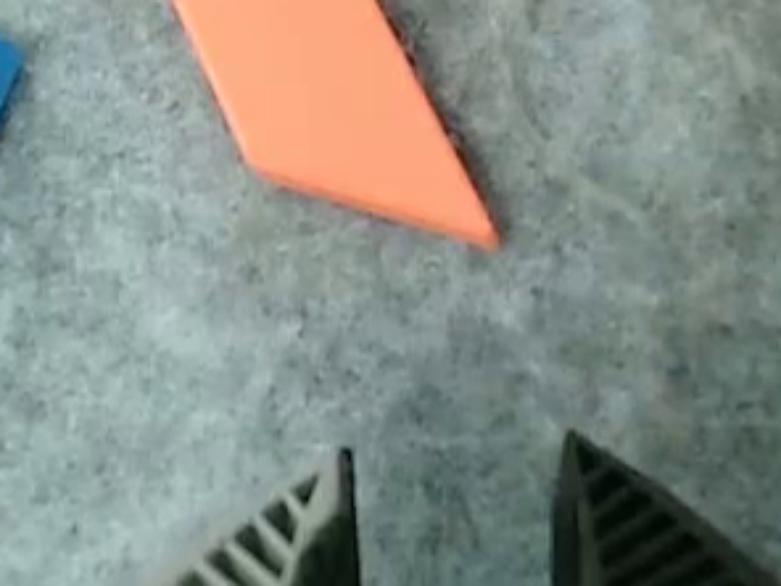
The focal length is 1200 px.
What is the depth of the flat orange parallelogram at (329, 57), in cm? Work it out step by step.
Physical span: about 2.6 cm
Edge pixels: (225, 113), (391, 25)
Span in the image = sqrt((391 - 225)^2 + (113 - 25)^2) = 188 px
Depth = focal length * physical span / span in the image = 1200 * 2.6 / 188 = 16.6 cm
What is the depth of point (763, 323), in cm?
15.9
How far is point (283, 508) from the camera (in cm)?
11.7
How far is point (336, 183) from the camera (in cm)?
16.5
